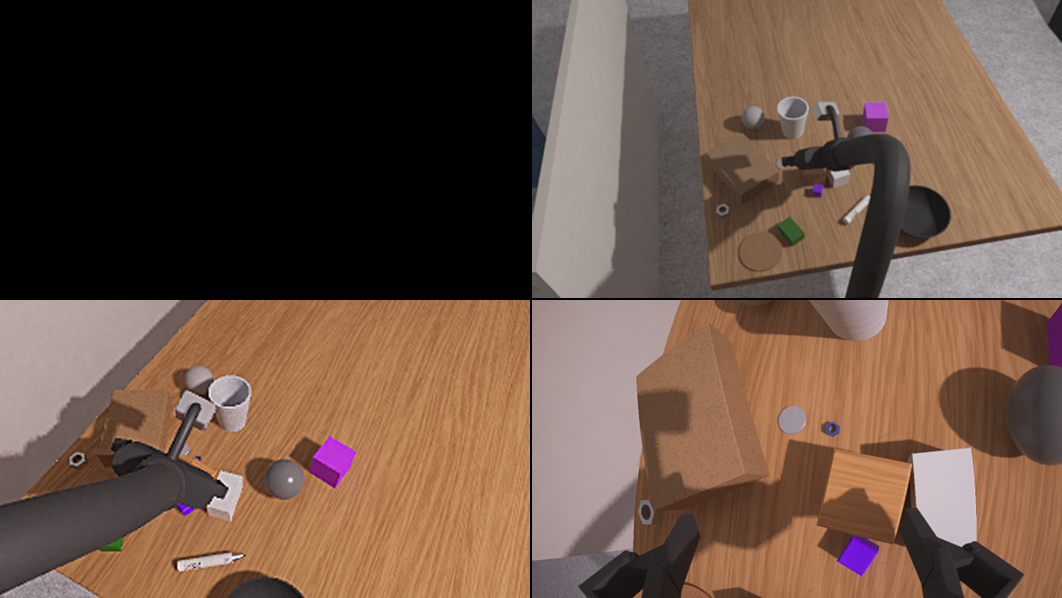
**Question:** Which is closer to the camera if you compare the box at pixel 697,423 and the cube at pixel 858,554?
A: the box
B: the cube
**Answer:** B: the cube

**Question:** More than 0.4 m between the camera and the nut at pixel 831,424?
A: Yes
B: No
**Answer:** B: No

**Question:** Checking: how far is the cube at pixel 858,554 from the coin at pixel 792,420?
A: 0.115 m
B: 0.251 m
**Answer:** A: 0.115 m

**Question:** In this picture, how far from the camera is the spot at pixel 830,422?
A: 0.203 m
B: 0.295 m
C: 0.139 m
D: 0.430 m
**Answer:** A: 0.203 m

